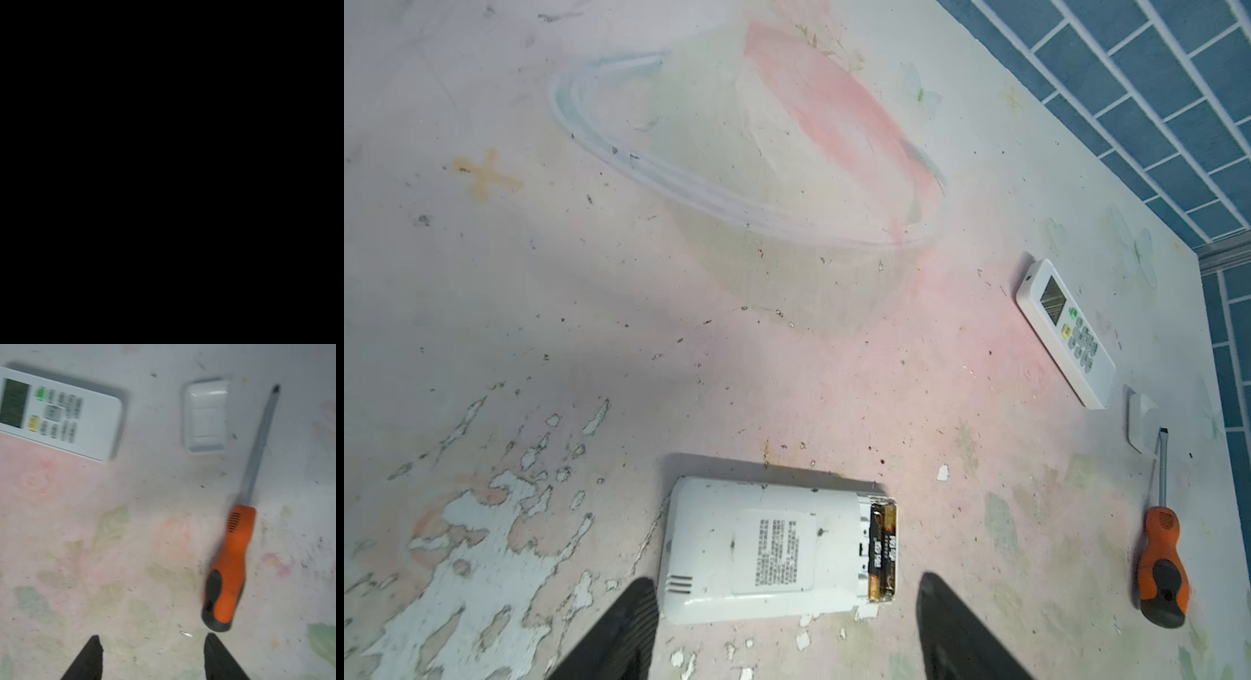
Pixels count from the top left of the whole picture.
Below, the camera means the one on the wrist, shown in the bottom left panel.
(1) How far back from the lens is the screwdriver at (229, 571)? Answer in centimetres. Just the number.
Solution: 16.8
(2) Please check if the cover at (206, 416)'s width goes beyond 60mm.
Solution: no
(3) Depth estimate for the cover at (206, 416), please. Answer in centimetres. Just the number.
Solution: 18.6
